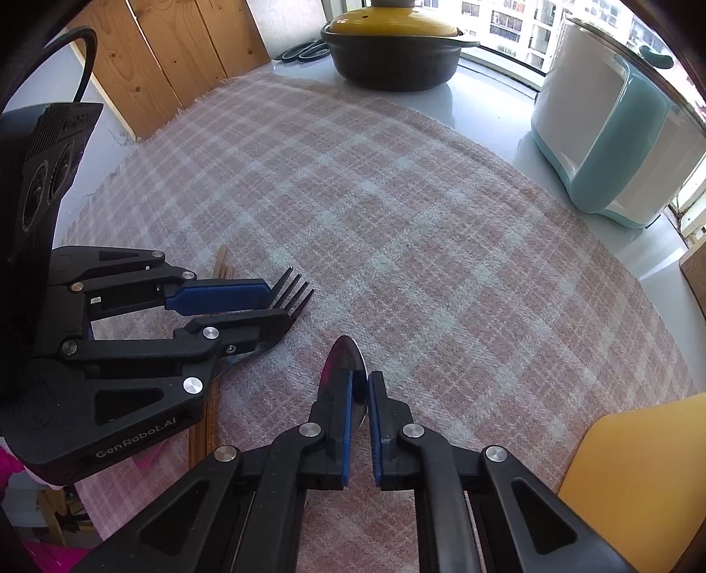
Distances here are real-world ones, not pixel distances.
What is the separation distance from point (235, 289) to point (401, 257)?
0.10 m

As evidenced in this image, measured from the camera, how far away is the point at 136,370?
7.1 centimetres

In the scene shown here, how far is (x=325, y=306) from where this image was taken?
0.498 feet

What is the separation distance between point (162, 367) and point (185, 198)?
193 mm

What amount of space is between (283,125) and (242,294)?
19.1 cm

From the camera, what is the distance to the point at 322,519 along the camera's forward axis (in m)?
0.11

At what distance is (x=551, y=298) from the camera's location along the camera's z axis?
0.14 m

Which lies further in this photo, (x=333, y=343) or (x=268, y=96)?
(x=268, y=96)

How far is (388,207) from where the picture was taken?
170 millimetres

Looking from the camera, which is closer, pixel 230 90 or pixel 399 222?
pixel 399 222

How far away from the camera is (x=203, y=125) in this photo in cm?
24.8

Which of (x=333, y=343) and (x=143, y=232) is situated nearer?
(x=333, y=343)

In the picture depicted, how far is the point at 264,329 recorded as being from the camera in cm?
12.9

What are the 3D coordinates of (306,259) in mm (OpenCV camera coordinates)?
(-30, -29, 163)

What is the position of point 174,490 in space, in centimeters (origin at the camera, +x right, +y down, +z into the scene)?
(-4.7, 4.7, 4.6)

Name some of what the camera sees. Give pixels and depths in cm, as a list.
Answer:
- fork tines (299, 291): 15.5 cm
- spoon (343, 365): 12.4 cm

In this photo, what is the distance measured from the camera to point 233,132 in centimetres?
22.8
